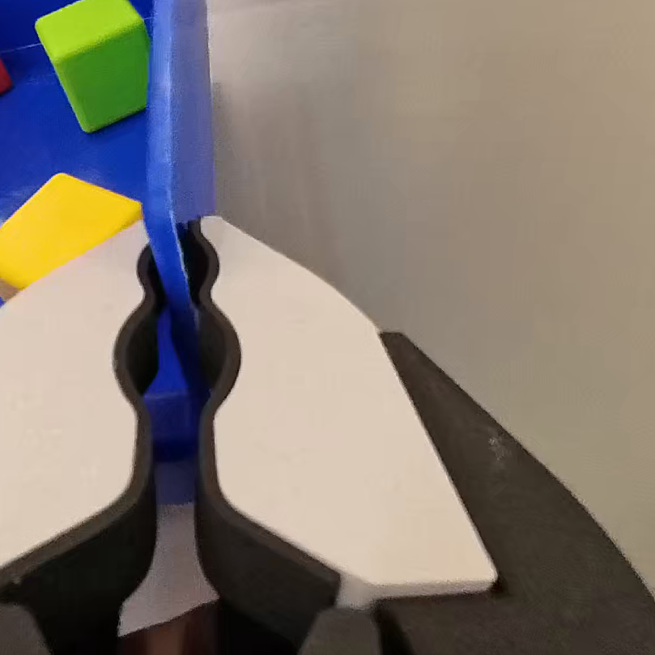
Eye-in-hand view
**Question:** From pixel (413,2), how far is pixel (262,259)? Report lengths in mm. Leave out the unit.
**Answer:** 302

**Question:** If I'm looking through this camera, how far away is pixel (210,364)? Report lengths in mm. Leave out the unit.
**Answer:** 102

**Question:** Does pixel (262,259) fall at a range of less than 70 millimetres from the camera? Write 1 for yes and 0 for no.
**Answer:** 0

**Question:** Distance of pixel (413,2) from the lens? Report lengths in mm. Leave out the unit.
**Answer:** 358

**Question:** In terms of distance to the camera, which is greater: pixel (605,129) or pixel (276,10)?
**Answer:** pixel (276,10)

